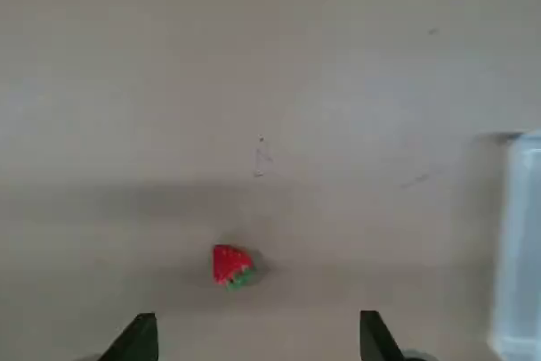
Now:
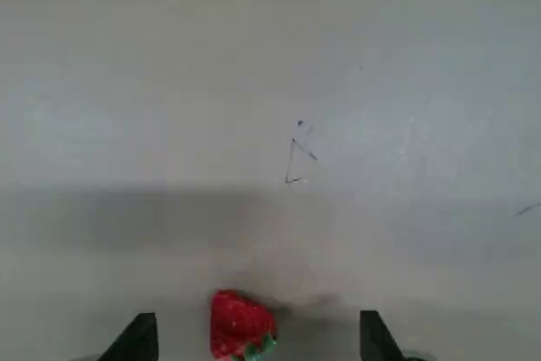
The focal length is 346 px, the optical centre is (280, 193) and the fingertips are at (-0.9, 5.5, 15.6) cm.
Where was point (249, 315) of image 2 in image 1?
[235, 255]
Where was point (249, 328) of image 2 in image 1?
[236, 263]
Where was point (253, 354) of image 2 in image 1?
[239, 278]
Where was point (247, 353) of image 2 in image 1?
[236, 278]
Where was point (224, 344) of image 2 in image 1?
[221, 273]
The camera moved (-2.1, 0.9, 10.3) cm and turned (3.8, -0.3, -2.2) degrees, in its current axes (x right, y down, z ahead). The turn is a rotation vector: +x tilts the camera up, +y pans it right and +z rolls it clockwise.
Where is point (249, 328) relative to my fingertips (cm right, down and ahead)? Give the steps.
Match in image 1: (236, 263)
Lens distortion: small
With the camera's turn undone = (236, 263) rotated by (-3.8, 0.3, 2.2) degrees = (234, 285)
Shift in y = 285 - 328 = -43 px
Pixels from centre = 285 - 193 = 92 px
Depth = (focal length · move down - pixels from centre · move ahead) / shift = (346 · 0.9 - 92 · 10.3) / (-43) = (311.4 - 947.6) / (-43) = -636.2 / (-43) = 14.8 cm
Right of the camera = (x - centre x) · depth / focal length = (249 - 280) · 14.8 / 346 = -1.3 cm
Down from the camera = (y - centre y) · depth / focal length = (328 - 193) · 14.8 / 346 = 5.8 cm
Offset = (right, down, depth) - fingertips = (-1.3, 5.8, 14.8) - (-0.9, 5.5, 15.6) = (-0.4, 0.3, -0.8) cm
Between the fingers? yes
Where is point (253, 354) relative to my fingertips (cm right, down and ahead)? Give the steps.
Match in image 1: (239, 278)
Lens distortion: small
With the camera's turn undone = (239, 278) rotated by (-3.8, 0.3, 2.2) degrees = (236, 301)
Shift in y = 301 - 354 = -53 px
Pixels from centre = 301 - 193 = 108 px
Depth = (focal length · move down - pixels from centre · move ahead) / shift = (346 · 0.9 - 108 · 10.3) / (-53) = (311.4 - 1112.4) / (-53) = -801 / (-53) = 15.1 cm
Right of the camera = (x - centre x) · depth / focal length = (253 - 280) · 15.1 / 346 = -1.2 cm
Down from the camera = (y - centre y) · depth / focal length = (354 - 193) · 15.1 / 346 = 7.0 cm
Offset = (right, down, depth) - fingertips = (-1.2, 7.0, 15.1) - (-0.9, 5.5, 15.6) = (-0.3, 1.5, -0.5) cm
Between the fingers? maybe
